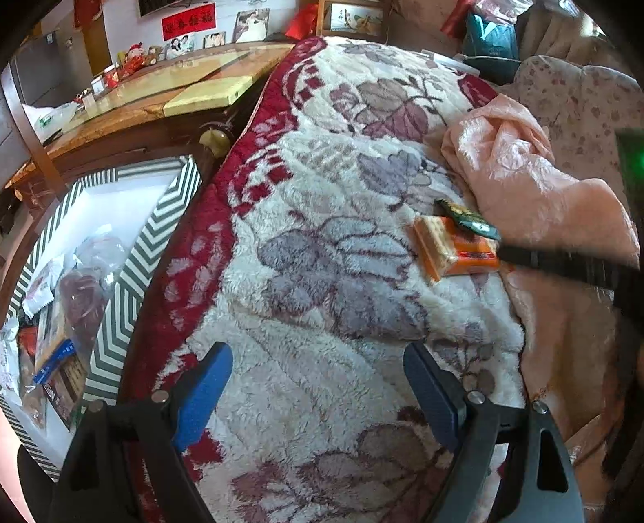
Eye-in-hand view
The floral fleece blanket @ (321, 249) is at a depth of 8.3 in.
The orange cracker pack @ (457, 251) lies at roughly 8.1 in from the camera.
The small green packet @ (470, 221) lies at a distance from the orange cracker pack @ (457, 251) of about 1.3 in.
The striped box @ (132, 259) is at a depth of 5.7 in.
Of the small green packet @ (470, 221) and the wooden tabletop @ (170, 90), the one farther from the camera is the wooden tabletop.
